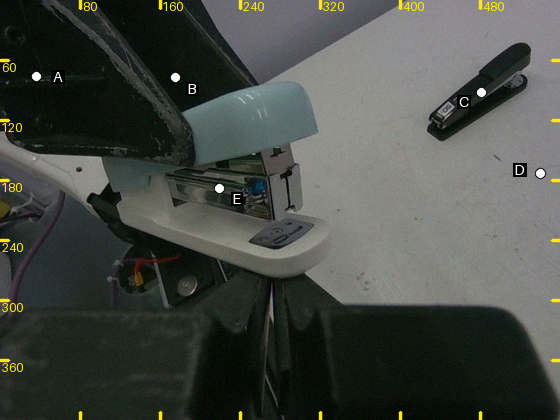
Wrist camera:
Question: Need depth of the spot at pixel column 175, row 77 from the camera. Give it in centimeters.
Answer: Approximately 13.8 centimeters.

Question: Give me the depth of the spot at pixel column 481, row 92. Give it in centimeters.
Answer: The spot at pixel column 481, row 92 sits about 44.1 centimeters away.

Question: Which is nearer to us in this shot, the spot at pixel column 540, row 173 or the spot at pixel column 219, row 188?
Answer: Closer: the spot at pixel column 219, row 188

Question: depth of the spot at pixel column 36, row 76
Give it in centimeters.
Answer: Around 12.4 centimeters.

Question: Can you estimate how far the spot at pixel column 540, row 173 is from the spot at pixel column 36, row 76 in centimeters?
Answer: 48.3 centimeters

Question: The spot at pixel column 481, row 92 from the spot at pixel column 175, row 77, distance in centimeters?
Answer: My estimate is 44.1 centimeters.

